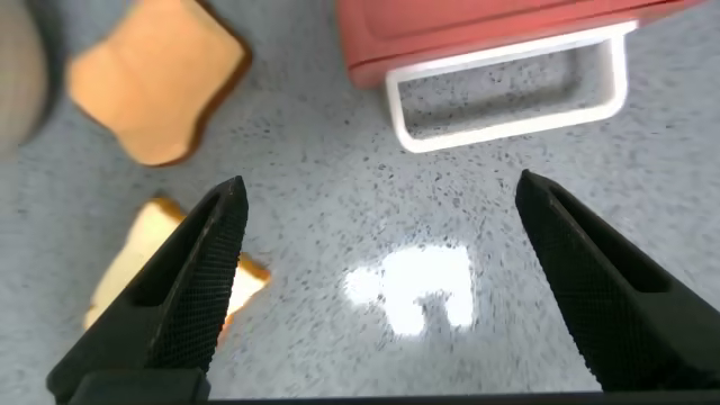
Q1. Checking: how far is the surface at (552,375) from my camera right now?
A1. 0.306 metres.

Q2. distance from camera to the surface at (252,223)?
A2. 0.293 metres.

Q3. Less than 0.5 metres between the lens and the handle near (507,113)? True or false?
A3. True.

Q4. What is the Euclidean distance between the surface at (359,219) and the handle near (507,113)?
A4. 0.140 metres.

